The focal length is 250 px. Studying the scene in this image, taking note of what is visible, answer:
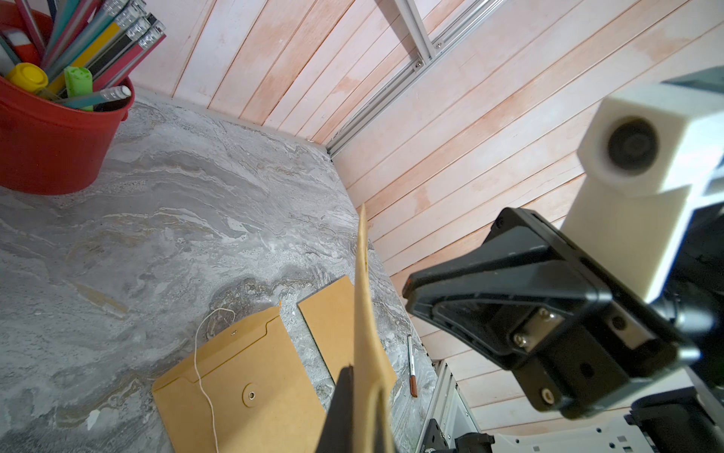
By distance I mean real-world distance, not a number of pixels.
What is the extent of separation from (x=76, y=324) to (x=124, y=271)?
0.188 feet

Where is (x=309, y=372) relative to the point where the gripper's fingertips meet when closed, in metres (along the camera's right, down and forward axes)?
(-0.070, 0.150, 0.290)

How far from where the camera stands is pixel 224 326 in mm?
322

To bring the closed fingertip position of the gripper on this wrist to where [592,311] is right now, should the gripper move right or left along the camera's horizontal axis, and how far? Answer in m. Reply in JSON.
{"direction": "right", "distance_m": 0.109}

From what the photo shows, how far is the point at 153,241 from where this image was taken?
302 mm

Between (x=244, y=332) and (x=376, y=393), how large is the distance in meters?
0.310

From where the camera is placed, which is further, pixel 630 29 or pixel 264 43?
pixel 630 29

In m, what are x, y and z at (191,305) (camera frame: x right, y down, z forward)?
(-0.196, 0.083, 0.304)

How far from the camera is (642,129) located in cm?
10.0

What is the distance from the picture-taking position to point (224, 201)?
408 mm

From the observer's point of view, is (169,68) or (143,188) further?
(169,68)

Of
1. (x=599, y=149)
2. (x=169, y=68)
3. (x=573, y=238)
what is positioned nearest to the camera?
(x=599, y=149)

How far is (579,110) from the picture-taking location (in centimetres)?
57.8

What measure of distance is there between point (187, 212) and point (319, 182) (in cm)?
36.0

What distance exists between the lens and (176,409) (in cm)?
24.8

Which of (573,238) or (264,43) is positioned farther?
(264,43)

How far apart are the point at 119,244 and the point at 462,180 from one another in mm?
719

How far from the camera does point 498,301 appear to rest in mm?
121

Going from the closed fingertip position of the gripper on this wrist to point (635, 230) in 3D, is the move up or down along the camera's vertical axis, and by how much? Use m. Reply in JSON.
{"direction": "up", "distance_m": 0.051}

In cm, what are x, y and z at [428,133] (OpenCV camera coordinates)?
(21.2, -26.4, 73.2)

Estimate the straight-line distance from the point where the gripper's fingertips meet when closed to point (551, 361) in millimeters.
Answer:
106

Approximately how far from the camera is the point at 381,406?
0.233 ft

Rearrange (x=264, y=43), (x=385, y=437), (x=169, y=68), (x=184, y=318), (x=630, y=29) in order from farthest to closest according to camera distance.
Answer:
(x=630, y=29)
(x=264, y=43)
(x=169, y=68)
(x=184, y=318)
(x=385, y=437)

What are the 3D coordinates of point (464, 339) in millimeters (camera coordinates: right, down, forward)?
(60, 56, 140)

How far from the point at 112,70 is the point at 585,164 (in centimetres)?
34.4

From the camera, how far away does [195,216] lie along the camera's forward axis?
14.15 inches

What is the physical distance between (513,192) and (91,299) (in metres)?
0.797
